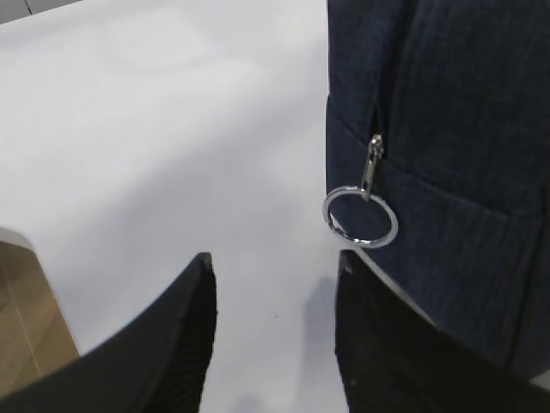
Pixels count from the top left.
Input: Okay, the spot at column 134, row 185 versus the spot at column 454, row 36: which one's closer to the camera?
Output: spot at column 454, row 36
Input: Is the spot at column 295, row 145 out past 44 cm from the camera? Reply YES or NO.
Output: NO
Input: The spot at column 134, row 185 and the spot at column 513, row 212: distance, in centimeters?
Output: 24.3
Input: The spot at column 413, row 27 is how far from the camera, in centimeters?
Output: 12.1
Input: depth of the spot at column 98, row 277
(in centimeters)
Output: 24.1
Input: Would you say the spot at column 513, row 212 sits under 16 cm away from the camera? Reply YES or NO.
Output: YES
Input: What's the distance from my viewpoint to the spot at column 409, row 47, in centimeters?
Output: 12.5
